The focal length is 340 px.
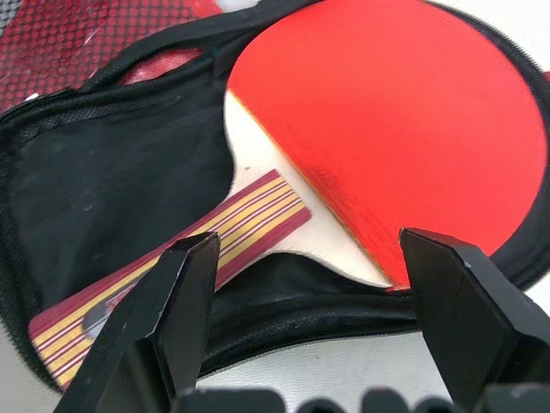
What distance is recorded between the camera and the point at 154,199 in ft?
0.528

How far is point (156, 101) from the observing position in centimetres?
17.4

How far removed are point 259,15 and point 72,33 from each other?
0.099 m

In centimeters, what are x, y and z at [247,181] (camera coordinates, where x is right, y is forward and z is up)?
(-1.0, 14.7, 1.0)

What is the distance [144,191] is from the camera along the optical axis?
161 mm

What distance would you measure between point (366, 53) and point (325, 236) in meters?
0.100

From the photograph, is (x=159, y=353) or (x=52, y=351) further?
(x=52, y=351)

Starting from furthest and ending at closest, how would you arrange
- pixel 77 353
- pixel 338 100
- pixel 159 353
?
1. pixel 338 100
2. pixel 77 353
3. pixel 159 353

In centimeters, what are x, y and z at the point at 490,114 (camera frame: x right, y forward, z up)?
(10.6, 16.3, 4.4)

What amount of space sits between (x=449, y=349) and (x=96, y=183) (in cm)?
15.3

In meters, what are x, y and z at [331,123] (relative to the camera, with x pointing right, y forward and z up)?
(0.028, 0.158, 0.038)

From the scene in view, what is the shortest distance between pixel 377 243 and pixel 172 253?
0.291 feet

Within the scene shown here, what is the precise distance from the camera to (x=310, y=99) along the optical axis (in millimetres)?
161

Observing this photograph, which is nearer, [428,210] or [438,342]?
[438,342]

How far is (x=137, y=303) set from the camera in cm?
6.6

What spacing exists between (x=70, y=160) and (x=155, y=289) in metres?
0.123

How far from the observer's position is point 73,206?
15.5 cm

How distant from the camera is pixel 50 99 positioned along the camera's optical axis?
163mm

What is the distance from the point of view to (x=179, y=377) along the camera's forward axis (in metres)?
0.064

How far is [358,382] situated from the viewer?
147 millimetres

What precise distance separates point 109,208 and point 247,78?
89 millimetres

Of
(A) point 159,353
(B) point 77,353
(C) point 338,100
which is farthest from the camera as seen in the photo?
(C) point 338,100

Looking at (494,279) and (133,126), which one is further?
(133,126)
